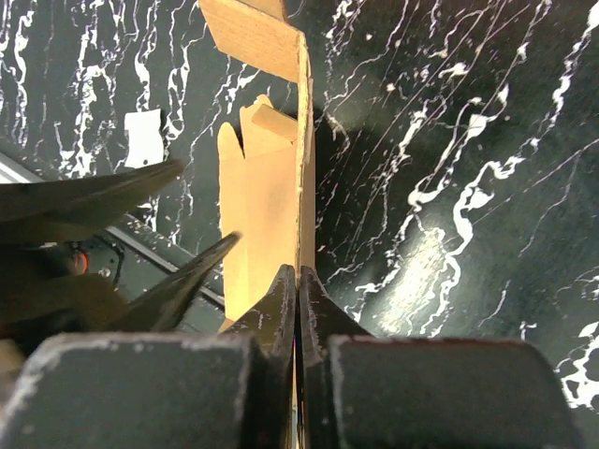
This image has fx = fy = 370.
The depth of the spot at pixel (90,205) is 7.1 inches.
In this image, the depth of the spot at pixel (366,321) is roughly 14.7 inches.
Of the spot at pixel (241,114) and the spot at pixel (517,148), the camera is closer to the spot at pixel (517,148).
Measured from the camera, the spot at pixel (139,270) is 19.0 inches away.
A string stretched from the spot at pixel (90,205) to the spot at pixel (517,148) would measure 12.0 inches.
Measured from the camera, the spot at pixel (538,217) is 11.7 inches away.
From the viewpoint of this photo, the spot at pixel (392,192) is 13.4 inches away.
